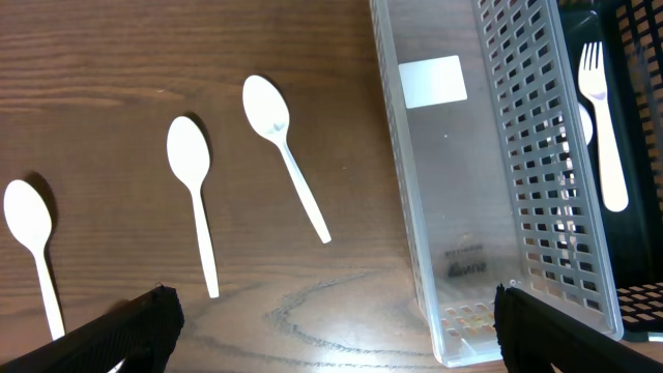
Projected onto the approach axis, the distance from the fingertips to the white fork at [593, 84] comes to 25.7 centimetres.
